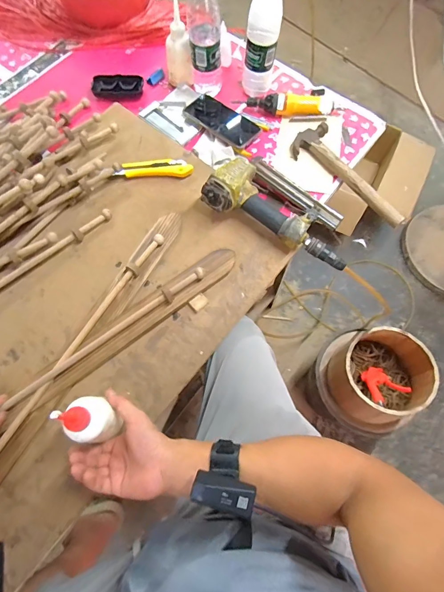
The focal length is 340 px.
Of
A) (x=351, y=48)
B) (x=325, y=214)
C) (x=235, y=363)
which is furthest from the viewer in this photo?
(x=351, y=48)

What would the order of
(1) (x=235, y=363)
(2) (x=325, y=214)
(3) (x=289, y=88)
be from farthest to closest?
(3) (x=289, y=88)
(2) (x=325, y=214)
(1) (x=235, y=363)

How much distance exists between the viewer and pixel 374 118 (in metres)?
0.71

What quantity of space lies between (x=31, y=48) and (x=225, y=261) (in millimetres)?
693

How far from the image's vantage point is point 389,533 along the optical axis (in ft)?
0.89

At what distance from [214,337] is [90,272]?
243mm

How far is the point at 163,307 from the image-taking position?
0.56 meters

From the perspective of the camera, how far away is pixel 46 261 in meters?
0.60

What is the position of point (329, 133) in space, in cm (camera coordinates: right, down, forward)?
(22.5, -33.8, 71.0)

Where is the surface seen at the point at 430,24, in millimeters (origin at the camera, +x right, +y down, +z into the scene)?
(827, -1074, 1350)

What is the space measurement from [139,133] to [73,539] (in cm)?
89.8

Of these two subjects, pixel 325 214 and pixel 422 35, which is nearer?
pixel 325 214

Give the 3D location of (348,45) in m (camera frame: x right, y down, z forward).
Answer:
(0.582, -1.150, 1.567)

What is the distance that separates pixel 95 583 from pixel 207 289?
1.552 feet

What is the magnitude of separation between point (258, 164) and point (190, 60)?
0.860 feet

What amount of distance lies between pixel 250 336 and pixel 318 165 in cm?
37.4

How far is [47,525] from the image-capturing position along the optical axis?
0.47 metres

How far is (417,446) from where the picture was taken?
42.05 inches

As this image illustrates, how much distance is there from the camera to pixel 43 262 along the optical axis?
59.6cm

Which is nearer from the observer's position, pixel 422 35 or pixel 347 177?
pixel 347 177

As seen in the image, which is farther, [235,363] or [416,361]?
[416,361]

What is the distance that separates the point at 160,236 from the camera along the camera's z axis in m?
0.60

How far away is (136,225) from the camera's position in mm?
628
